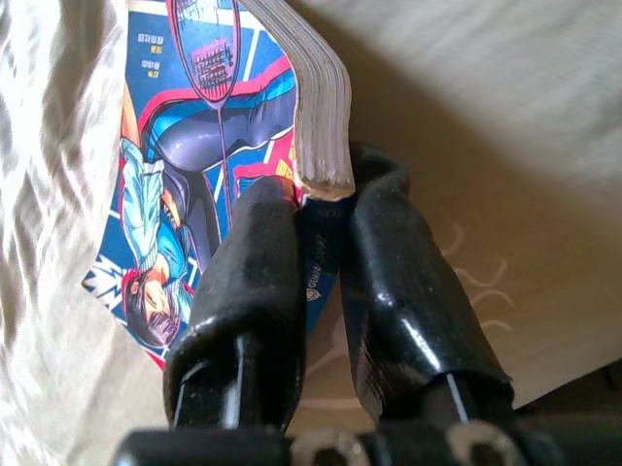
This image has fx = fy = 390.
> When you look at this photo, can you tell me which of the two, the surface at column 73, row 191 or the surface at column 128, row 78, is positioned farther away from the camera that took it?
The surface at column 73, row 191.
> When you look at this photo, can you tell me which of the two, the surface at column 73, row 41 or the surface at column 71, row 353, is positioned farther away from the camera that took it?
The surface at column 71, row 353.
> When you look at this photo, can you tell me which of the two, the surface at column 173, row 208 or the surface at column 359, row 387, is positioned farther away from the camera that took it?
The surface at column 173, row 208.
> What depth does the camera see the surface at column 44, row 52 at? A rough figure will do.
0.22 m.
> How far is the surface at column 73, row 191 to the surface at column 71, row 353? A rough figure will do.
0.11 m.
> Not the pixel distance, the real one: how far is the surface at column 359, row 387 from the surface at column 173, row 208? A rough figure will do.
0.13 m.
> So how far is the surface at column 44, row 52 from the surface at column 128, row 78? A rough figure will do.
0.07 m.
